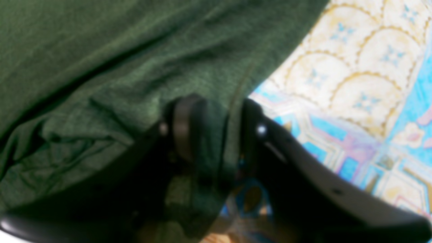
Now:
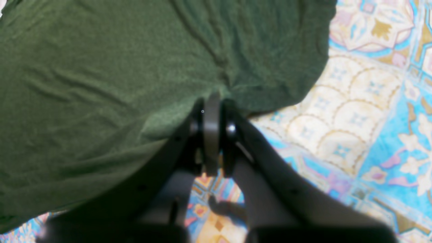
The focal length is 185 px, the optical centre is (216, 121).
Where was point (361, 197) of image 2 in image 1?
[389, 168]
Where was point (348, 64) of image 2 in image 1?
out of view
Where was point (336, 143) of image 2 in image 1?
[359, 91]
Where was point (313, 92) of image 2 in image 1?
[329, 19]
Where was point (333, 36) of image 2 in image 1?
out of view
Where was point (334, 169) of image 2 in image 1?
[353, 129]
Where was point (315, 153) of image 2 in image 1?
[327, 108]
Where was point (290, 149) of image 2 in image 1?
[291, 103]
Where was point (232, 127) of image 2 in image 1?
on the gripper
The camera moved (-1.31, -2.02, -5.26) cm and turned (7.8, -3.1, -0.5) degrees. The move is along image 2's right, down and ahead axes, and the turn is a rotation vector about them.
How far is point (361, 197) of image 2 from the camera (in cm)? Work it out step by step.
Same point in image 1: (389, 168)
Lens distortion: small
Corrected for the turn = (389, 168) rotated by (-7.8, 3.1, 0.5) degrees = (417, 201)
Disparity in x = 417 - 361 = 56 px
Pixels from centre = 417 - 216 = 201 px
Depth = (focal length × move right - pixels from centre × move ahead) / disparity = (185 × (-1.31) - 201 × (-5.26)) / 56 = (-242.35 - (-1057.26)) / 56 = 814.91 / 56 = 14.6 cm
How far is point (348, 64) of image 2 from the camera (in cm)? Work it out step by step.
Same point in image 1: out of view, so can't triangulate
Estimated depth ≈ 15.8 cm
